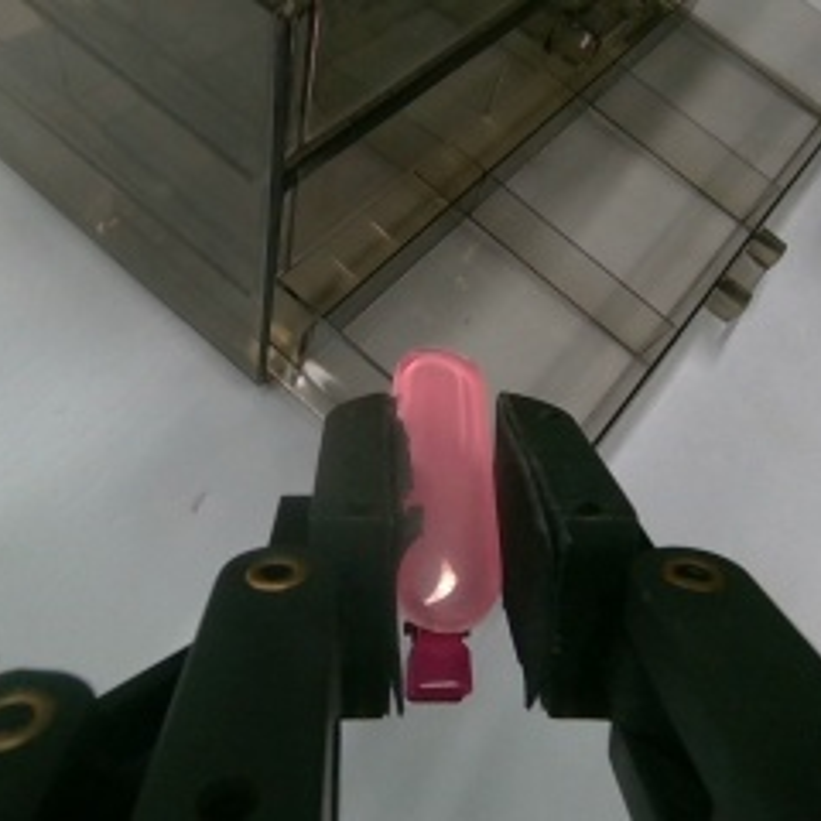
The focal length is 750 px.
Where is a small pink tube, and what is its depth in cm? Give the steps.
Pixel: (446, 497)
Edge pixels: (445, 353), (451, 698)
Size in the image = sqrt((451 - 445)^2 + (698 - 353)^2) = 345 px
Actual size ≈ 5.0 cm
Depth = focal length * actual size / size in the image = 750 * 5.0 / 345 = 10.9 cm
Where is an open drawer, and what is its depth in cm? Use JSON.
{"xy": [607, 258], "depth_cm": 22.4}
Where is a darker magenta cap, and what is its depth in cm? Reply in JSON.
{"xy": [436, 665], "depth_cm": 9.4}
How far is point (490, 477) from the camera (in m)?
0.107
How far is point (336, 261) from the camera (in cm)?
18.6
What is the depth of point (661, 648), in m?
0.063
